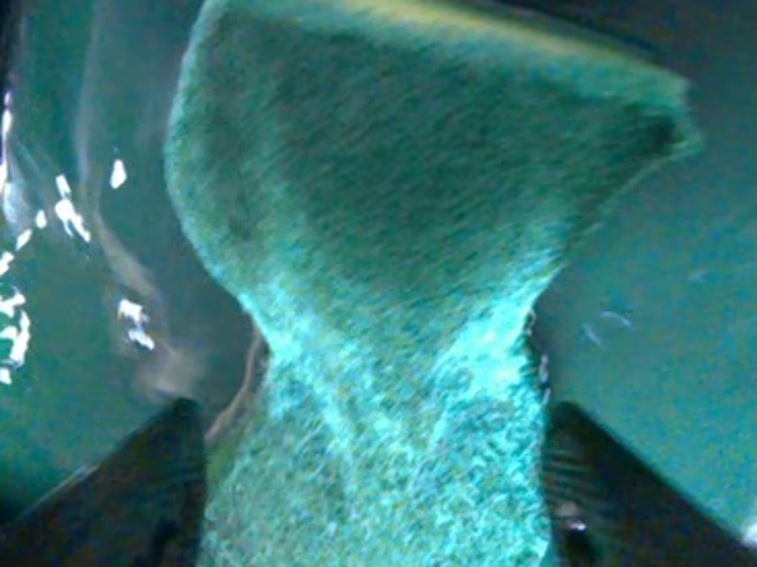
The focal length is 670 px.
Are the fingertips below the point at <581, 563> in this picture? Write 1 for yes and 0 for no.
0
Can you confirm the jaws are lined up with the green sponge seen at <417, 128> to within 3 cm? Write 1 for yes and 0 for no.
0
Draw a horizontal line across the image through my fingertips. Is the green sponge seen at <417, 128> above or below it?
above
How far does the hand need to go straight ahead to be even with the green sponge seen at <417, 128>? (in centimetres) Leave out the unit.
0.5
